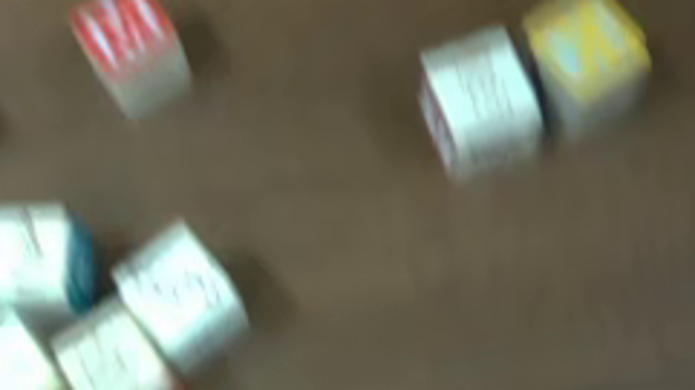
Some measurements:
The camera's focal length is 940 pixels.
Tell me the distance between the camera and the plain-faced cube at (177, 287). Roughly is fine. Say it as you would aloud. thirty-one centimetres
Does the plain-faced cube at (177, 287) fit in 9 centimetres of space side to side? yes
Work out how far the lettered cube at (119, 21) is from the camera's viewpoint. Roughly is fine. Say it as you would aloud. thirty-five centimetres
